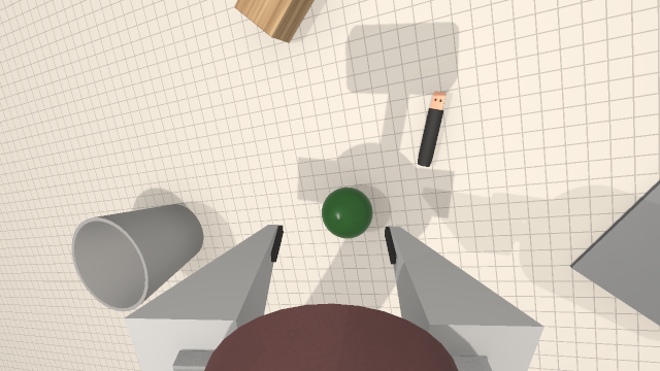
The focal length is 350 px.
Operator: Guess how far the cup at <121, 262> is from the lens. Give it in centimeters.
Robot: 33.2 cm.
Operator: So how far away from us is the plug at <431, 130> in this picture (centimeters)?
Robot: 24.6 cm.
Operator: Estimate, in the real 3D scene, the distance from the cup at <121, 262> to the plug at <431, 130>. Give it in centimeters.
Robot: 30.3 cm.
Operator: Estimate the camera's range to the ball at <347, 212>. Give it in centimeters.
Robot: 25.2 cm.
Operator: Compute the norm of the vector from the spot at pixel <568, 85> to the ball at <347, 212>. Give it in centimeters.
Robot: 16.5 cm.
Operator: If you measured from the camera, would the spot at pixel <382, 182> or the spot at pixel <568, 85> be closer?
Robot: The spot at pixel <568, 85>.
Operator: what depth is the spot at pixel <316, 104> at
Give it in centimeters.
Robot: 28.1 cm.
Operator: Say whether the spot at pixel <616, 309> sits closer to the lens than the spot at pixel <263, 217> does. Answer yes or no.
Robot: Yes.
